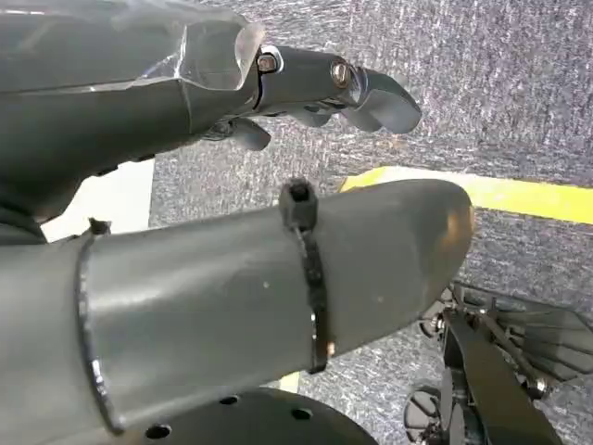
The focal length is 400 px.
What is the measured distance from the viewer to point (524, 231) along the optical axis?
518 millimetres

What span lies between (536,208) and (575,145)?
9.1 centimetres

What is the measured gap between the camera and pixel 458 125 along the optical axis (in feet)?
1.882

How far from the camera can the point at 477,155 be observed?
0.557m

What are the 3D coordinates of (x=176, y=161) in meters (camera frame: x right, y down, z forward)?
(-0.312, -0.159, 1.057)

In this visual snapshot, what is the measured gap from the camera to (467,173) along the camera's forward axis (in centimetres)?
56.7

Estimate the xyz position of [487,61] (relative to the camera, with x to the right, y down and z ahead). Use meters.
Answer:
(0.270, -0.227, 0.544)

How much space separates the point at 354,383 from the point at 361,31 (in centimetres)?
62.3

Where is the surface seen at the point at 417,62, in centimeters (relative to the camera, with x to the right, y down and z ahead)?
(19.0, -25.1, 61.2)

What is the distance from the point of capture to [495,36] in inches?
21.13

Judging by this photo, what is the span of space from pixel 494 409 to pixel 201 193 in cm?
82.7

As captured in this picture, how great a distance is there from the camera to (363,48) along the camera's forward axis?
676mm

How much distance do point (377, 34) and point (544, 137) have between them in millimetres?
319

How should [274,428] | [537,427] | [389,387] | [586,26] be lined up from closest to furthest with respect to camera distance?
[274,428], [537,427], [586,26], [389,387]

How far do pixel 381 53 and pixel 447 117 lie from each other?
16.6cm

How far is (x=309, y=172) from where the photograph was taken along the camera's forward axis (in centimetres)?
76.2

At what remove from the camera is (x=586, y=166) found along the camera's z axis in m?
0.470

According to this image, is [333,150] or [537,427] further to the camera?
[333,150]

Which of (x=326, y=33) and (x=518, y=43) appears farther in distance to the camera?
(x=326, y=33)

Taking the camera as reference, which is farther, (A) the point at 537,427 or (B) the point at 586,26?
(B) the point at 586,26

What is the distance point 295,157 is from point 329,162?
86 millimetres

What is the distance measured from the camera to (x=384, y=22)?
2.127 ft

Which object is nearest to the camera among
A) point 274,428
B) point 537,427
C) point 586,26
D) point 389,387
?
point 274,428
